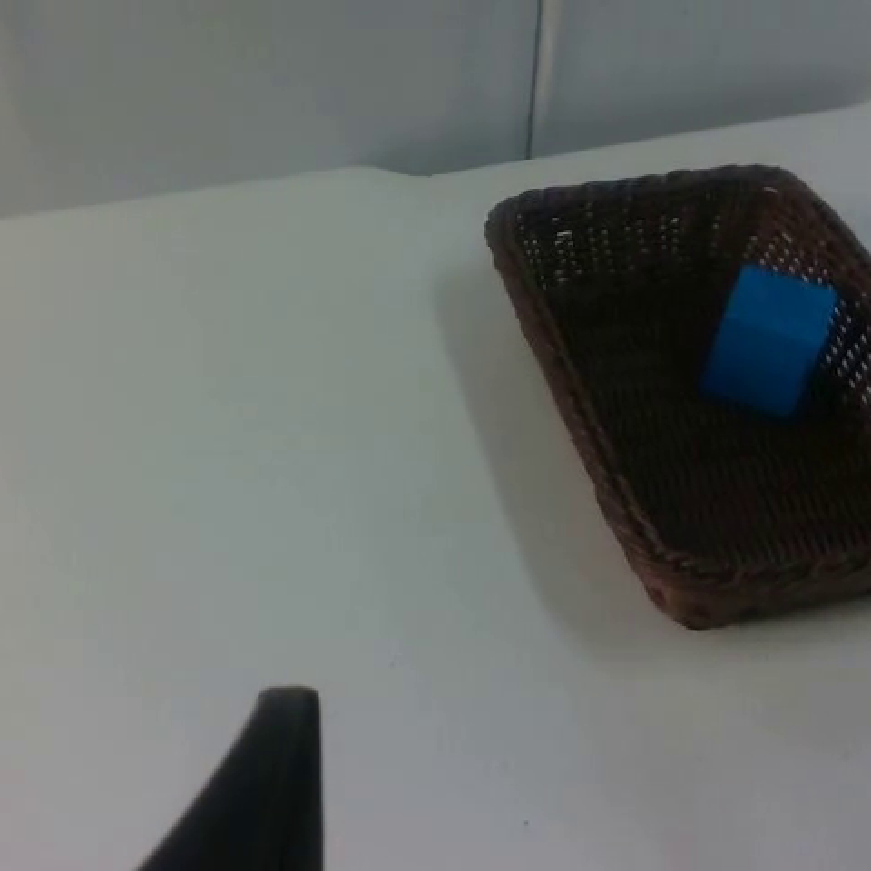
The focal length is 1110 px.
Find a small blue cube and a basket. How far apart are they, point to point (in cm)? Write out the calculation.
Small blue cube: at (777, 316), depth ~ 55.7 cm
Basket: at (741, 512), depth ~ 54.0 cm
Offset in the image plane ~ 10.0 cm
Depth offset = 55.7 - 54.0 = 1.7 cm
Total distance = sqrt(offset in the image plane**2 + depth offset**2) = sqrt(10.0**2 + 1.7**2) = 10.1 cm
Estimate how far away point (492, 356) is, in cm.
64.8
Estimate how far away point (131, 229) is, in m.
0.753
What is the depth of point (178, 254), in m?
0.730
